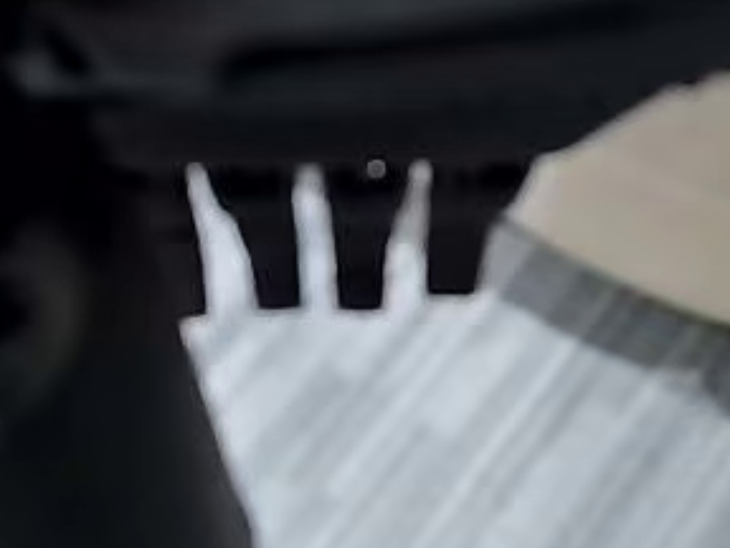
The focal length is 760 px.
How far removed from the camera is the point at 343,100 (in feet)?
0.209

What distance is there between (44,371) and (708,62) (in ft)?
0.200

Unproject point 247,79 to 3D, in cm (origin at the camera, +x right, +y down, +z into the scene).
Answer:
(-0.9, -1.5, 6.0)

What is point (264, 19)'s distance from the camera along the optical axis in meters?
0.054

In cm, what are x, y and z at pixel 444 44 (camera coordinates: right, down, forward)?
(0.6, -1.7, 5.7)

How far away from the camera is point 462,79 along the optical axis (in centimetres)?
6.2

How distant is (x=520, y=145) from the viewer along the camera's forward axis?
0.074 m

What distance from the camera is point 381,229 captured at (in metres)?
0.117

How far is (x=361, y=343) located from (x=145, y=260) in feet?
2.139

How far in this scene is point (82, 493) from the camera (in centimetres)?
7.2

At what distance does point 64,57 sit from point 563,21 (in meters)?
0.037

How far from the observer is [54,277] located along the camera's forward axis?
0.066 meters

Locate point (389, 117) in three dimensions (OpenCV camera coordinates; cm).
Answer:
(0.2, -1.3, 6.6)

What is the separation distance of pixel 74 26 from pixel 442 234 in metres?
0.076

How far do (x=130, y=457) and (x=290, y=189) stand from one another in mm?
44

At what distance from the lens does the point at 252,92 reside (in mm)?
62

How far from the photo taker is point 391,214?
115 mm

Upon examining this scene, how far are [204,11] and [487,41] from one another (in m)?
0.021
